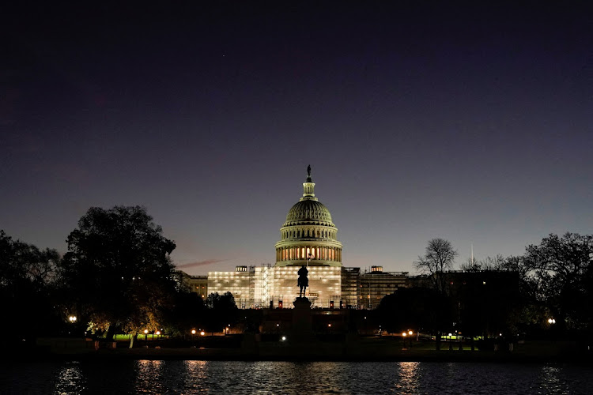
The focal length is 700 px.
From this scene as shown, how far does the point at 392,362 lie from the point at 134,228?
27.5 m

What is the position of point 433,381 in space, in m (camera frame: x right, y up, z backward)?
(8.22, -11.06, -41.72)

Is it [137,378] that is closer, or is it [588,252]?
[137,378]

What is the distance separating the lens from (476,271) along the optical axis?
252 ft

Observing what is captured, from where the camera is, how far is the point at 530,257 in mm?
67625

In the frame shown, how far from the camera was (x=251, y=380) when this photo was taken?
137ft

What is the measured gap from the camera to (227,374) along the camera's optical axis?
45.8 meters

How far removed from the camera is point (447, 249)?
76.1 metres

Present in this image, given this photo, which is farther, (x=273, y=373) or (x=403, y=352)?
(x=403, y=352)

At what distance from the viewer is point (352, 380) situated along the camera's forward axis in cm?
4197

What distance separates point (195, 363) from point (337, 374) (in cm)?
1350

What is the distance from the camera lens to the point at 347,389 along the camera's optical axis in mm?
37094

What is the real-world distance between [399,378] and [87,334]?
44212 millimetres

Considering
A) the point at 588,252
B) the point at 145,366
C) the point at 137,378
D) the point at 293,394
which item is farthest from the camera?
the point at 588,252

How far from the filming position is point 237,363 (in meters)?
55.8

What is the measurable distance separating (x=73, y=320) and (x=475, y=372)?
38.1 metres

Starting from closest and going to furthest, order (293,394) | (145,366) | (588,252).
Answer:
(293,394)
(145,366)
(588,252)

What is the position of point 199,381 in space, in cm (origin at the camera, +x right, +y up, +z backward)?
(-573, -1087, -4119)

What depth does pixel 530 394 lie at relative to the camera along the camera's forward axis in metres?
35.7

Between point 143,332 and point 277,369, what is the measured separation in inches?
928

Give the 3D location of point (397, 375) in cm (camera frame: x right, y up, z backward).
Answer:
(656, -1161, -4534)

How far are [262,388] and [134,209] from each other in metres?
34.0

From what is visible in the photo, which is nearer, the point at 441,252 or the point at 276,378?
the point at 276,378
